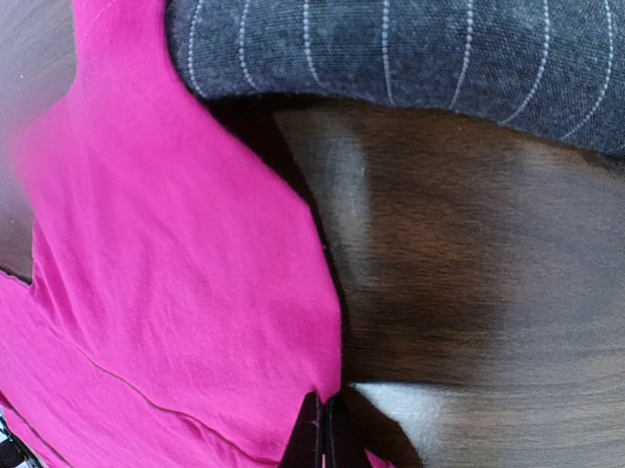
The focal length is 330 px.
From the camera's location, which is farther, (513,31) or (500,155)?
(500,155)

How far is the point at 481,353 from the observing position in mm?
85

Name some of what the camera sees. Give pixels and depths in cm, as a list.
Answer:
- pink cloth (187,293): 10.6 cm
- dark pinstriped shirt (410,50): 4.1 cm

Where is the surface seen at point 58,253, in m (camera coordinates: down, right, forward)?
(0.011, -0.129, 0.129)

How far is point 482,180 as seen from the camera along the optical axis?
0.077m

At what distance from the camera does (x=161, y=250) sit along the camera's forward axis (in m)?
0.105

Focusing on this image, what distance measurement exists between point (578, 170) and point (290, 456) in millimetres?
99

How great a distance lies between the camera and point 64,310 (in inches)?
5.48

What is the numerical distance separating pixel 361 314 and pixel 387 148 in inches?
1.87

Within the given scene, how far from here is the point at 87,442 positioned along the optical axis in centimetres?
19.0

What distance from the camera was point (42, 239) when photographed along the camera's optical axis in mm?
135

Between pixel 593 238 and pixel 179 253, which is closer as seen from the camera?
pixel 593 238

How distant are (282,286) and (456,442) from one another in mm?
83

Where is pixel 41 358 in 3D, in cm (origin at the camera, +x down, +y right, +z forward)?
(9.6, -20.9, 17.7)

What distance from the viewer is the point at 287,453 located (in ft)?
0.201

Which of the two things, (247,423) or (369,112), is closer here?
(369,112)

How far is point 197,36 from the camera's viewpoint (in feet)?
0.164

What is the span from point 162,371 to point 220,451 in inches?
1.88
